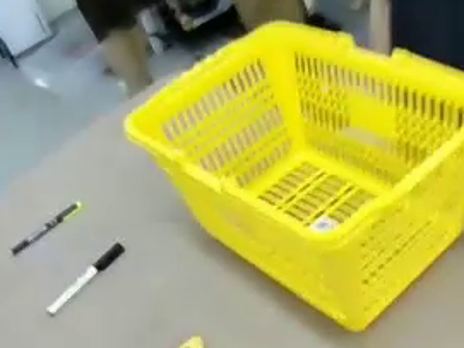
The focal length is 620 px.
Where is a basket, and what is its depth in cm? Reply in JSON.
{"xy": [315, 167], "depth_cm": 83.7}
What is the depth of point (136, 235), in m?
0.85
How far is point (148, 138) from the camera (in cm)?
65.1
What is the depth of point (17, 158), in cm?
282.3
